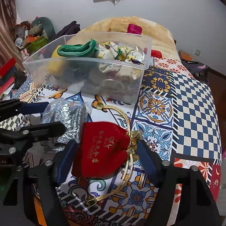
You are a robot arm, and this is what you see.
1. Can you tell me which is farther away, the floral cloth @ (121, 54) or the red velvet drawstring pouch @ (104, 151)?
The floral cloth
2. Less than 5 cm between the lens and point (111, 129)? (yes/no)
No
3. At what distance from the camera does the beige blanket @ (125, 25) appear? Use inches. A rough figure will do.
19 in
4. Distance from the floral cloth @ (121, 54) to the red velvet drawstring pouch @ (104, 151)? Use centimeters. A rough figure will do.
15 cm
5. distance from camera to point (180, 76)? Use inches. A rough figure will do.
9 in
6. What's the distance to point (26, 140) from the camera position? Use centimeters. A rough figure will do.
8 cm
